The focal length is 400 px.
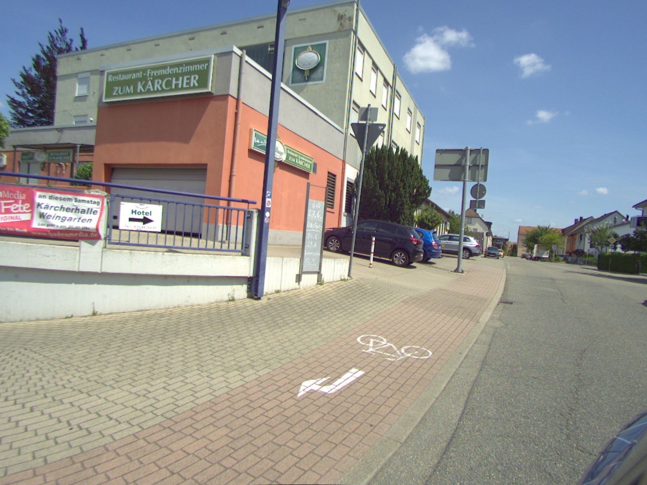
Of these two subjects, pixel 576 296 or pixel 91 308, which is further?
pixel 576 296

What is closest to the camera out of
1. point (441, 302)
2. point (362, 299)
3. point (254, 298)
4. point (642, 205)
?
point (254, 298)

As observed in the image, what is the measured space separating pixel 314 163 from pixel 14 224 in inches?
465

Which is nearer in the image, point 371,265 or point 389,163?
point 371,265

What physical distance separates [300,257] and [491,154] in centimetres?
1090

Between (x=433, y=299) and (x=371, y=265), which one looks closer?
(x=433, y=299)

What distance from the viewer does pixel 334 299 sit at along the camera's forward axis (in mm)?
7328

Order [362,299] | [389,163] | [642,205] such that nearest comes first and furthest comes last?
[362,299]
[389,163]
[642,205]

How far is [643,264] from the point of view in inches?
1432

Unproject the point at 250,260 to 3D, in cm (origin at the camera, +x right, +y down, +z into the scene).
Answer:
(-130, 31, 704)

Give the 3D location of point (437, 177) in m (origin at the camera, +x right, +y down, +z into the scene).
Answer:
(4.61, -2.55, 16.49)

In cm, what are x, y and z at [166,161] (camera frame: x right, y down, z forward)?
(-472, -236, 1187)

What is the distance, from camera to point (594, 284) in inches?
597

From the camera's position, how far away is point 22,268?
18.5 feet

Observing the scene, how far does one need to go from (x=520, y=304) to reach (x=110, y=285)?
28.6 feet

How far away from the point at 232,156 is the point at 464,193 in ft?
30.5

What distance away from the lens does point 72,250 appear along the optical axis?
18.7 ft

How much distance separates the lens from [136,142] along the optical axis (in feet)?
40.7

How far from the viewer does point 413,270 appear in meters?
13.7

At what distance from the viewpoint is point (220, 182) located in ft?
36.3

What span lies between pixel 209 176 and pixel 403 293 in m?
6.23

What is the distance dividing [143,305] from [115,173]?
29.1ft

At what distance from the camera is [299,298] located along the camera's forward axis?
7.14 metres
